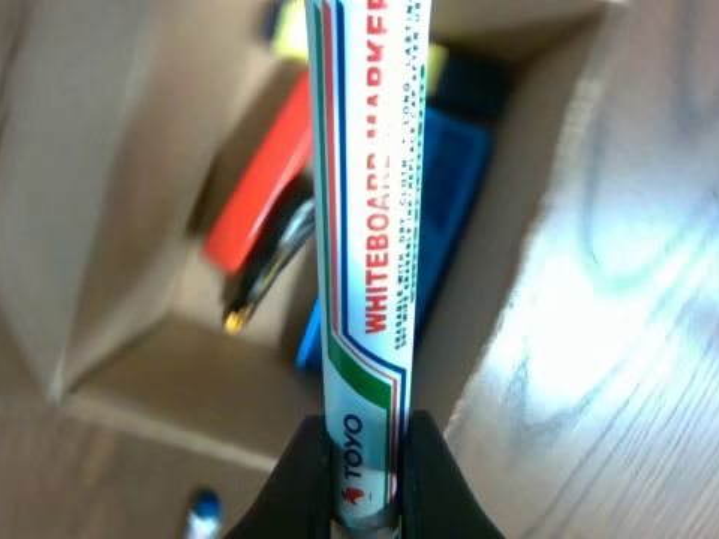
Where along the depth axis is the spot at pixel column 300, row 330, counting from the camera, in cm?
Approximately 27.0 cm.

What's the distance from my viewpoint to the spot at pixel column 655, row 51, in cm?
Approximately 24.8 cm.

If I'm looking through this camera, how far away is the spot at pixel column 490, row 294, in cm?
Approximately 18.2 cm.

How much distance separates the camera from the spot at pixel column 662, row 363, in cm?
Approximately 27.9 cm.

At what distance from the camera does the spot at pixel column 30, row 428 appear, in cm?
Approximately 27.9 cm.

